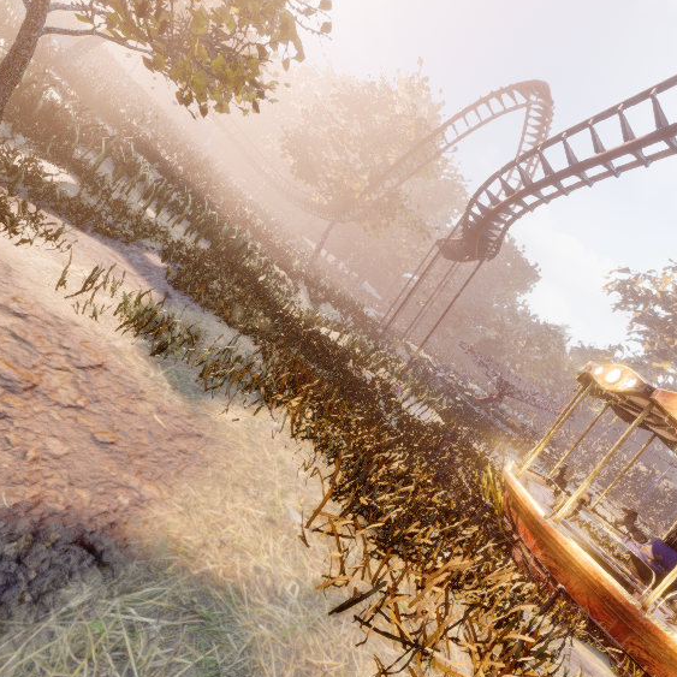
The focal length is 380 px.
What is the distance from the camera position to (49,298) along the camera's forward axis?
13.9ft

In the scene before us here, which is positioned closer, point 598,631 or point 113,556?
point 113,556

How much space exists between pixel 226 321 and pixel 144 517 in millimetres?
5307

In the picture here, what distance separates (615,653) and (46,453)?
30.7 feet

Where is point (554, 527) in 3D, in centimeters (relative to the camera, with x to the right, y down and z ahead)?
(463, 404, 824)

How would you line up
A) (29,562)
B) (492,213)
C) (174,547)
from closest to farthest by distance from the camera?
(29,562)
(174,547)
(492,213)

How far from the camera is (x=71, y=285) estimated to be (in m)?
4.85

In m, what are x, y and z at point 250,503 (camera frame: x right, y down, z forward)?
(-0.74, 1.39, 3.27)

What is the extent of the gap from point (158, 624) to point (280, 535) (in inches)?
48.2

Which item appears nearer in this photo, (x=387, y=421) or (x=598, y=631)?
(x=598, y=631)

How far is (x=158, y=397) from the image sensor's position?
3.83m

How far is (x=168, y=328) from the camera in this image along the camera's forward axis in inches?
211

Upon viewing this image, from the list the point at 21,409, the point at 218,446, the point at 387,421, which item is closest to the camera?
the point at 21,409

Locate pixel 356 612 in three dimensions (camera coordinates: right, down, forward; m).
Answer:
(0.13, 2.06, 2.90)

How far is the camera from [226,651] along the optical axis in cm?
210

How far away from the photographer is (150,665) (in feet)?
6.03

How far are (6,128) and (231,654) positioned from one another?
35.5ft

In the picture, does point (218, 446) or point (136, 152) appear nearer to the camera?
point (218, 446)

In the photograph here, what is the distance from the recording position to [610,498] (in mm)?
36601

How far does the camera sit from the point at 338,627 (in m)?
2.69

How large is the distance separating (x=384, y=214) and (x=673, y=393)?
3512cm

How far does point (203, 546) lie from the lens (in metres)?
2.61

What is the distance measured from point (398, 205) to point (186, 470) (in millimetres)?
35252
